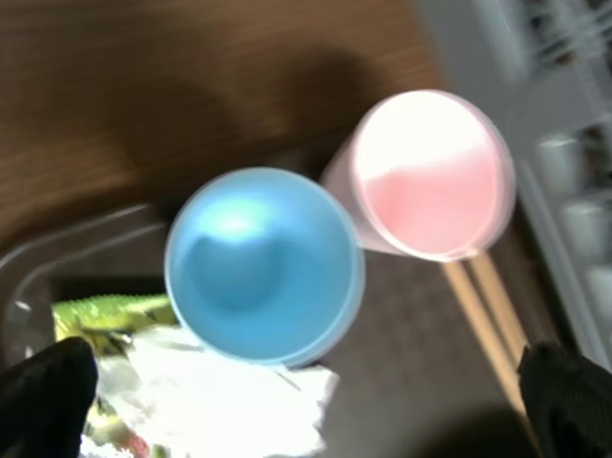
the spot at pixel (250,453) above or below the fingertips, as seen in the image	below
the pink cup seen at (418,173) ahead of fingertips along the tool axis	16.5 cm
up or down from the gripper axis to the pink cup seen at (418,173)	down
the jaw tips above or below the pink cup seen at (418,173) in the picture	below
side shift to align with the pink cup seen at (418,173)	5.8 cm right
